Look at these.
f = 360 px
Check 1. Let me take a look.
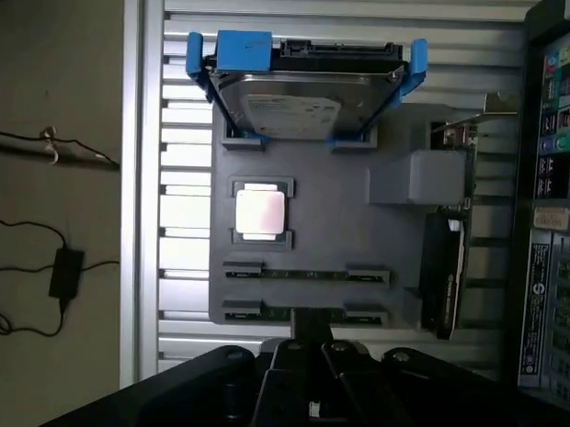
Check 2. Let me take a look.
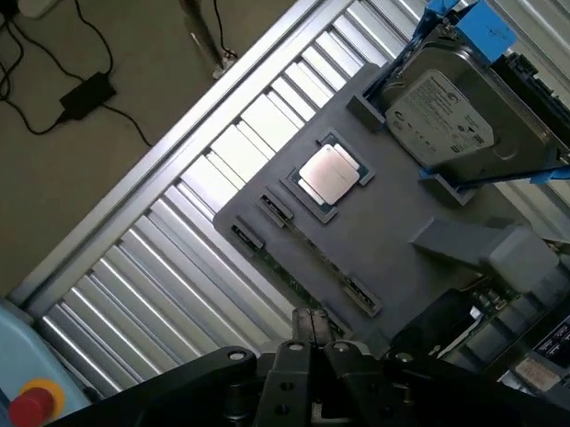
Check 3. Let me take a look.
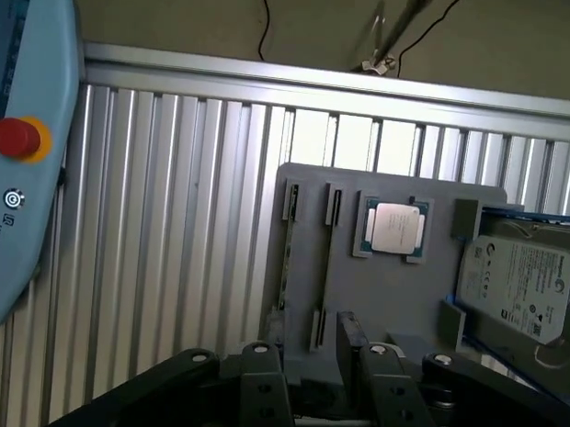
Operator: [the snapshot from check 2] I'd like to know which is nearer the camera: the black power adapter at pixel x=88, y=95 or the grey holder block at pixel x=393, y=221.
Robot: the grey holder block
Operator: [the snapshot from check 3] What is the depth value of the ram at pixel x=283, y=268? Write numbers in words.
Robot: thirty-one centimetres
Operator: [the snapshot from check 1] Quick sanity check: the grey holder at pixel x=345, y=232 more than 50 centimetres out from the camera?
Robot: nope
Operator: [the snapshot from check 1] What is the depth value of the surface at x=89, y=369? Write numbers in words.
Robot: one hundred twenty-one centimetres
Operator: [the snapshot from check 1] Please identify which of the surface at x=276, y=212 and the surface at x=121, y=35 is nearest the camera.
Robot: the surface at x=276, y=212
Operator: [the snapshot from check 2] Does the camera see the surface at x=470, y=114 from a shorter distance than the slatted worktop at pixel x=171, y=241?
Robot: yep
